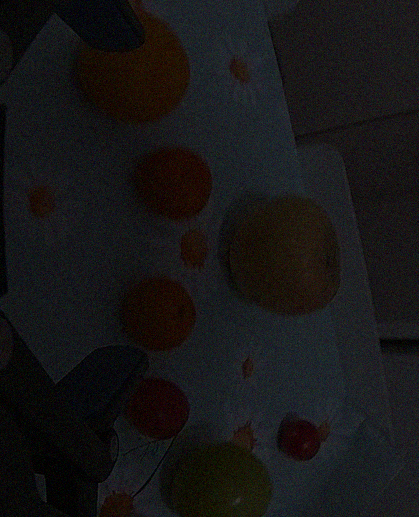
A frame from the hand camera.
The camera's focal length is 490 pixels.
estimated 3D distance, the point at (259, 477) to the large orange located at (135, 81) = 211 millimeters
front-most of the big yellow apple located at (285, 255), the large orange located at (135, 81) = The large orange
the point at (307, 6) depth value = 1192 millimeters
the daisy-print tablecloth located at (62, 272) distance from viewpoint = 224 millimeters
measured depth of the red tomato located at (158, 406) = 232 millimeters
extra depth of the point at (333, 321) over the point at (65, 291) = 167 millimeters
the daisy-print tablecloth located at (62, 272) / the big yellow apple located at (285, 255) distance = 121 millimeters
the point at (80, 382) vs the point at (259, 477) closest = The point at (80, 382)
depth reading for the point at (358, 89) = 1181 millimeters
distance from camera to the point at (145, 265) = 261 millimeters
